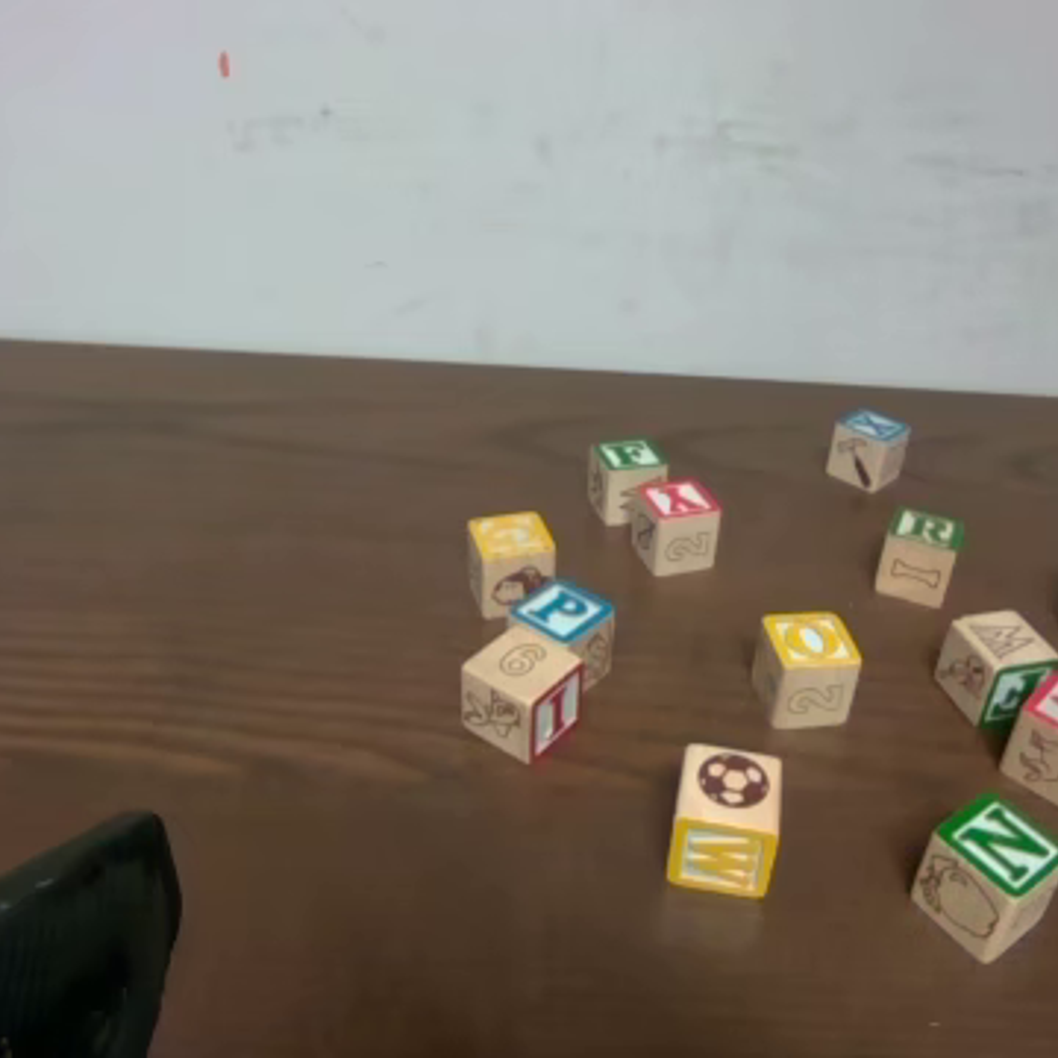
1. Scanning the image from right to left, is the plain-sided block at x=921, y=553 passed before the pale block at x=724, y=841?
yes
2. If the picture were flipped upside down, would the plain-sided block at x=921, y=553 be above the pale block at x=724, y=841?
no
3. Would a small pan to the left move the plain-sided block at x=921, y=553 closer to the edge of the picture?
yes
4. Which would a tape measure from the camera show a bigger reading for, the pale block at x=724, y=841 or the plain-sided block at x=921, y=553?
the plain-sided block
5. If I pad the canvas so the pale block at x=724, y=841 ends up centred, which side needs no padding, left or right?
left
